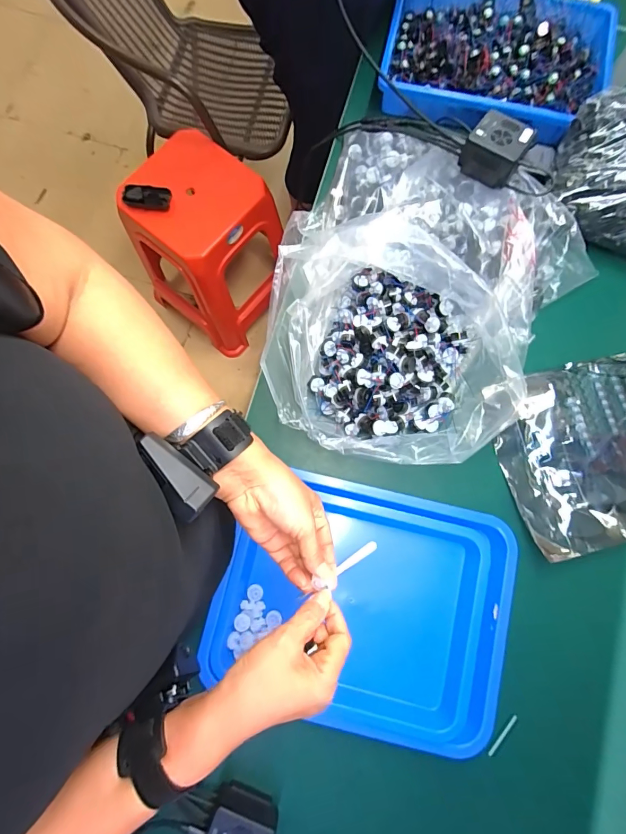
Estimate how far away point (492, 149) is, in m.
0.539
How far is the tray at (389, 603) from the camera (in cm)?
53.3
